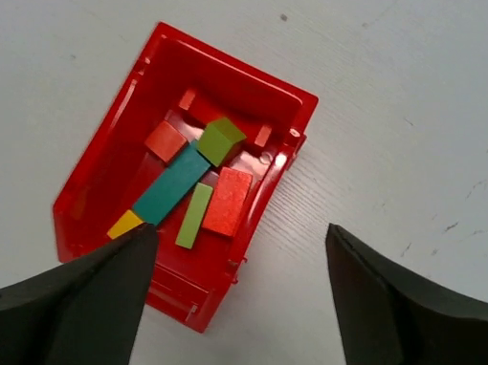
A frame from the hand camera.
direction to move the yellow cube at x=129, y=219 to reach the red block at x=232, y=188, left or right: right
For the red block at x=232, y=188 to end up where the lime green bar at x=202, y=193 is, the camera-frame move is 22 millimeters to the left, 4 millimeters down and 1 millimeter back.
